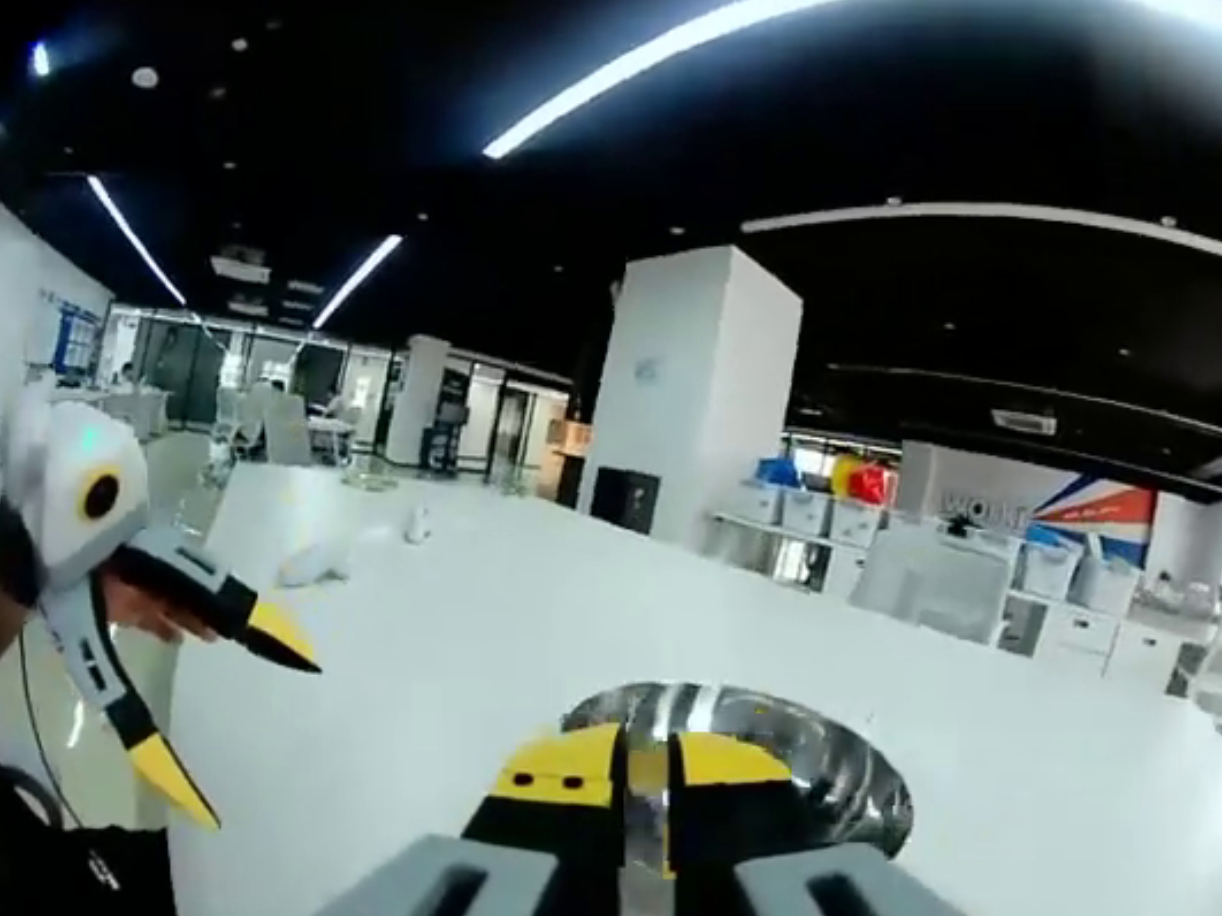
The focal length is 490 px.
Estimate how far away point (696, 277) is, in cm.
316.3
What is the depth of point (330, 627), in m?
0.427
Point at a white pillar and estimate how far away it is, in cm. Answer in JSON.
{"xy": [705, 332], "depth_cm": 306.9}
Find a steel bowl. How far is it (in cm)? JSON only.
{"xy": [852, 790], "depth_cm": 22.1}
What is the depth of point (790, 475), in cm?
280.4
